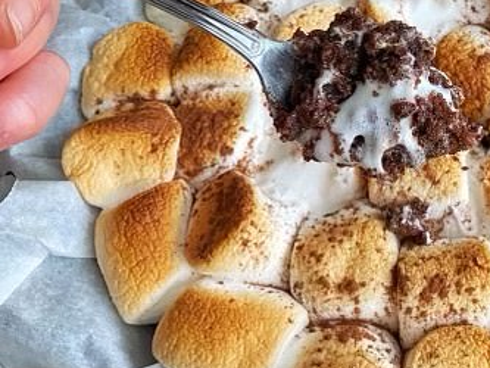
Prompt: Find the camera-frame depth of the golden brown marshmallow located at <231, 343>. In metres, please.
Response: 0.371 metres

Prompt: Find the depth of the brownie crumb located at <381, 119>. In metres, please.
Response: 0.382 metres

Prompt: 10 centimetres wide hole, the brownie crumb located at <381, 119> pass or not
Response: yep

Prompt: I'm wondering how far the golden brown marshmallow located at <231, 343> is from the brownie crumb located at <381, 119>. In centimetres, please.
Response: 6.8 centimetres

